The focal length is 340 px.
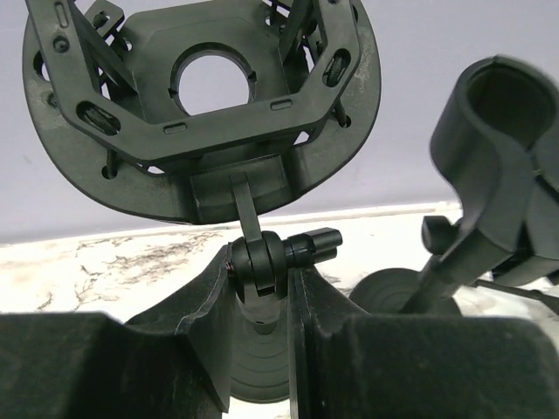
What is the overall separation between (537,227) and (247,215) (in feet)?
0.330

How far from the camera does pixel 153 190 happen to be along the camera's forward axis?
0.117 metres

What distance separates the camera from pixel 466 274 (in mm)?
139

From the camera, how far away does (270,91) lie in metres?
0.132

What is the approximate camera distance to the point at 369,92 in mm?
121

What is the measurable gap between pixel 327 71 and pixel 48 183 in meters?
0.334

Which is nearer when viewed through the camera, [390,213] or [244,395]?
[244,395]

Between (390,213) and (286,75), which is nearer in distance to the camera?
(286,75)

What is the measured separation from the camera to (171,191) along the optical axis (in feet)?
0.386

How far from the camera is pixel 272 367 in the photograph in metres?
0.259

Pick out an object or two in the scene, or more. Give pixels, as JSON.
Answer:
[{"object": "empty shock-mount stand", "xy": [201, 113]}]

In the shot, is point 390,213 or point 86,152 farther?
point 390,213

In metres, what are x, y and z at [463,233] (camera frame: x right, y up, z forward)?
(0.071, -0.008, 0.133)

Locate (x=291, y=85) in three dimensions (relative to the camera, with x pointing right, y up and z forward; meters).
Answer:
(0.004, 0.050, 0.132)

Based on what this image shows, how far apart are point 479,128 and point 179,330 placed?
0.132 m

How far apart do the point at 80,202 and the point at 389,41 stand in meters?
0.334

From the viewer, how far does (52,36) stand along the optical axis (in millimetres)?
91

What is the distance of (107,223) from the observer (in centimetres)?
40.0
